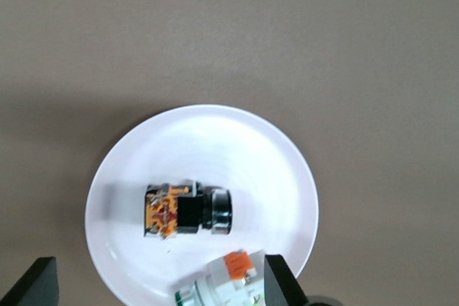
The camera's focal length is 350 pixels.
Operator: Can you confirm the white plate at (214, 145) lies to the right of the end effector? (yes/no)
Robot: yes
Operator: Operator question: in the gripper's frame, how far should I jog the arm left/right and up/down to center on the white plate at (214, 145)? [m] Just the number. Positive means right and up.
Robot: [0.037, 0.036]
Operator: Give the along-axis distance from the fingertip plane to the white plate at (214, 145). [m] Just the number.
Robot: 0.123
